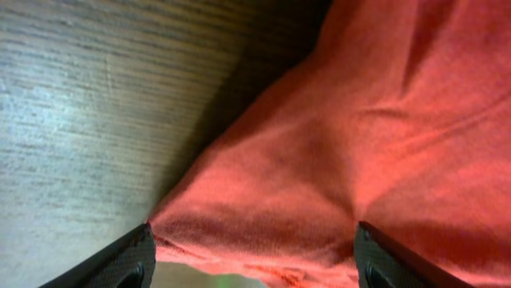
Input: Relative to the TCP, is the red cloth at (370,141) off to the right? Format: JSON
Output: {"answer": true}
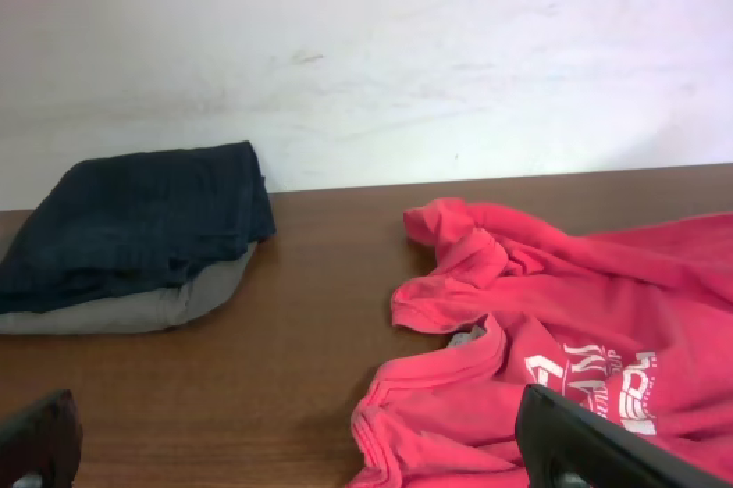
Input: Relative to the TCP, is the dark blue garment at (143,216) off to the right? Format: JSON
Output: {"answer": false}
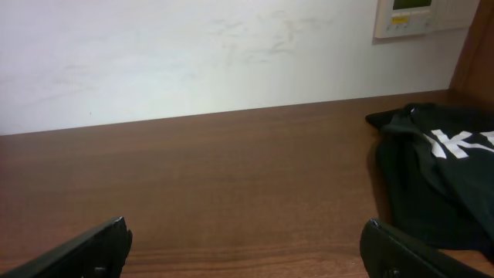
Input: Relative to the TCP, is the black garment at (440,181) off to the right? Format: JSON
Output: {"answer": true}
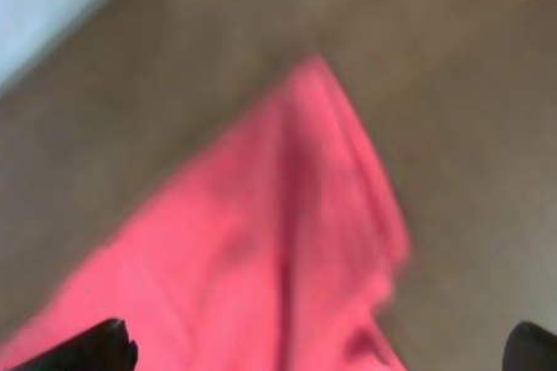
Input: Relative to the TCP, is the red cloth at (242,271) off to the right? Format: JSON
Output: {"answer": false}
